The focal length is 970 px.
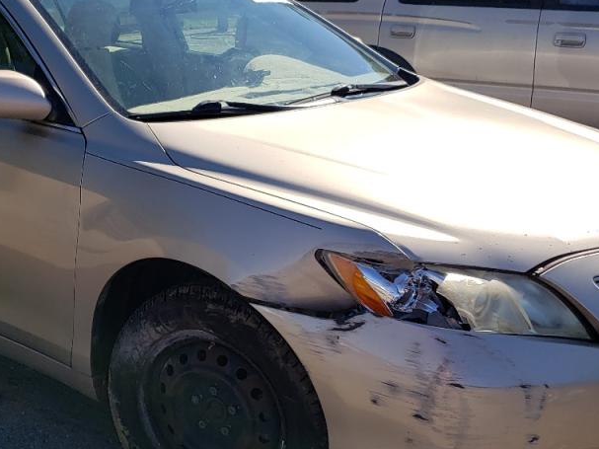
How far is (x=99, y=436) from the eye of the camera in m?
3.54

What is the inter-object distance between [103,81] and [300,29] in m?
1.26

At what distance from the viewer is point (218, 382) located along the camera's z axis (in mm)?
2871

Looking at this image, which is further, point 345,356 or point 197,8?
point 197,8

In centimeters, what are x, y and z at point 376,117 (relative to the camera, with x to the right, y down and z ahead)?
(27, -38, 352)

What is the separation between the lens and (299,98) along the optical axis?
3.65 meters

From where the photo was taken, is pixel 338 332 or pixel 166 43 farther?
pixel 166 43

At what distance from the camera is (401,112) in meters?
3.65

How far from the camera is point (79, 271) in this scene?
3.08m

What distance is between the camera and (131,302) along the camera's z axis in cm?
314

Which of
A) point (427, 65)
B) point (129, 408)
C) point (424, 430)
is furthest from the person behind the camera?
point (427, 65)

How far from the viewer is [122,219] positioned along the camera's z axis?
2950 millimetres

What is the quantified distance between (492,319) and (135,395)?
45.3 inches

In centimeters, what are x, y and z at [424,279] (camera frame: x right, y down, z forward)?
(32, 14, 258)

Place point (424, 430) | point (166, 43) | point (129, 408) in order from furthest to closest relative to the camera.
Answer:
point (166, 43) > point (129, 408) > point (424, 430)

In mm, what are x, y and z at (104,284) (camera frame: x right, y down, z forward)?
(-617, 191, 3029)

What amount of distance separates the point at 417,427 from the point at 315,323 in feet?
1.21

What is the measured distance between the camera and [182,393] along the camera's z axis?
9.72 ft

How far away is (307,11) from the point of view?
4.57 m

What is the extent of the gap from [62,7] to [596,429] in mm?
2266

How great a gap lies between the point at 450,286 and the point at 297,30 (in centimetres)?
198

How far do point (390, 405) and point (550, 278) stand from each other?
0.53 meters

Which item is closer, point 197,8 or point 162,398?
point 162,398
